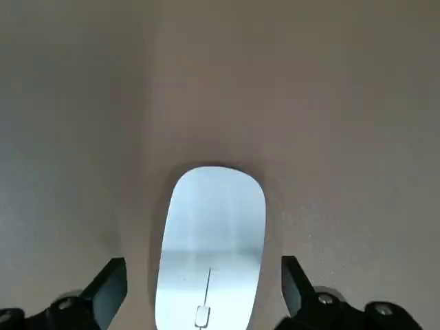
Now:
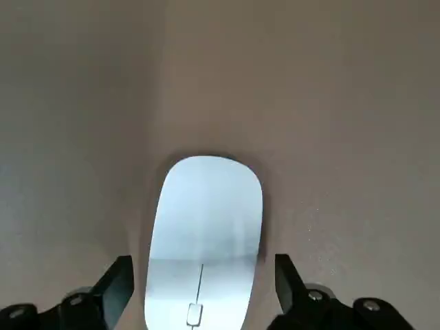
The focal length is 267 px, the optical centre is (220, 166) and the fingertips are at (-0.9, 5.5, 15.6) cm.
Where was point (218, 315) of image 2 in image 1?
[225, 314]
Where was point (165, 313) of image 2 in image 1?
[174, 313]
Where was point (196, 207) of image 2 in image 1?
[203, 215]
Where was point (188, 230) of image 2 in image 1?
[196, 236]
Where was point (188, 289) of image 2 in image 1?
[195, 291]
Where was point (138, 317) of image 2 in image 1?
[148, 316]
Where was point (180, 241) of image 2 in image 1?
[189, 246]
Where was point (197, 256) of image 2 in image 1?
[205, 260]
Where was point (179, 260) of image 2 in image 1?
[188, 263]
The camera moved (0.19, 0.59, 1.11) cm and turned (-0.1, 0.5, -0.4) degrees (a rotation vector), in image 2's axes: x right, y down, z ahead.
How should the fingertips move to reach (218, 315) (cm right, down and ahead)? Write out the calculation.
Match in image 1: (225, 314)
Lens distortion: small
With the camera's turn undone = (225, 314) rotated by (0.1, -0.5, 0.4) degrees = (222, 313)
Parallax in x = 222 - 218 = 4 px, too small to triangulate
Depth ≈ 14.8 cm
Right of the camera = (x - centre x) * depth / focal length = (218 - 220) * 14.8 / 267 = -0.1 cm
Down from the camera = (y - centre y) * depth / focal length = (315 - 166) * 14.8 / 267 = 8.3 cm
From the fingertips = (right, down, depth) - fingertips = (-0.1, 8.3, 14.8) - (-0.9, 5.5, 15.6) = (0.8, 2.8, -0.8) cm
Is that point where the fingertips would close? no
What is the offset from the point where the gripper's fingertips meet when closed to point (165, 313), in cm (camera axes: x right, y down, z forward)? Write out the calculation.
Match in image 1: (174, 313)
Lens distortion: small
With the camera's turn undone = (174, 313) rotated by (0.1, -0.5, 0.4) degrees = (171, 312)
Parallax in x = 171 - 165 = 6 px, too small to triangulate
Depth ≈ 14.8 cm
Right of the camera ≈ -3.1 cm
Down from the camera ≈ 8.3 cm
From the fingertips = (right, down, depth) - fingertips = (-3.1, 8.3, 14.8) - (-0.9, 5.5, 15.6) = (-2.2, 2.8, -0.8) cm
Is that point where the fingertips would close? no
